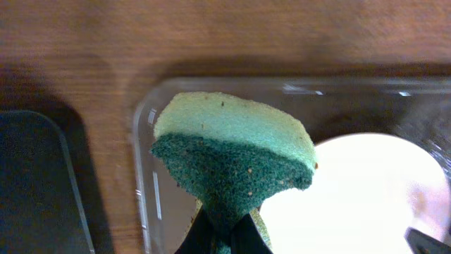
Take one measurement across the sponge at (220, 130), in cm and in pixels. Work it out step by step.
Physical size ≈ 4.1 cm
Endpoints: (189, 92), (272, 194)
Size in pixels = √((272 - 189)² + (194 - 92)²) = 132 px
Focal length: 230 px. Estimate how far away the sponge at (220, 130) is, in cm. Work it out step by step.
Depth = focal length × physical size / size in pixels = 230 × 4.1 / 132 = 7.1 cm
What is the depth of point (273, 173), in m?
0.067
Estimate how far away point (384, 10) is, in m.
0.196
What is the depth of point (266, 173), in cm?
6.7
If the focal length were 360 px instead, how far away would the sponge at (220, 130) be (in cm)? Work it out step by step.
Depth = focal length × physical size / size in pixels = 360 × 4.1 / 132 = 11.2 cm
